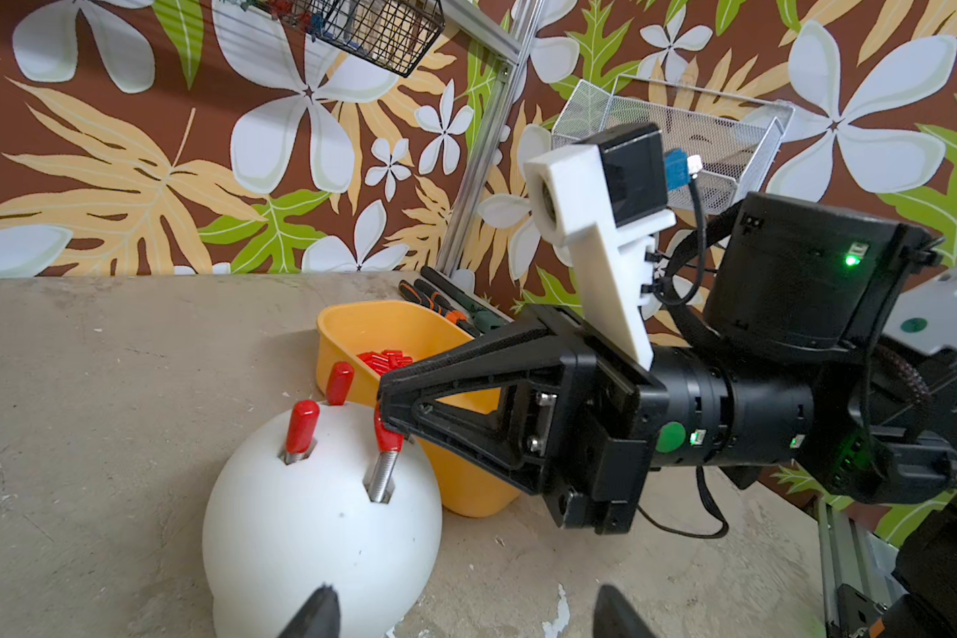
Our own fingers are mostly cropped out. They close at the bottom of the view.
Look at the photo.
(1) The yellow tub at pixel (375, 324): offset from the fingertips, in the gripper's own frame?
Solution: 10.5 cm to the left, then 10.8 cm down, then 39.6 cm forward
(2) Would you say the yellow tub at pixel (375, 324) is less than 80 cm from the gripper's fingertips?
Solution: yes
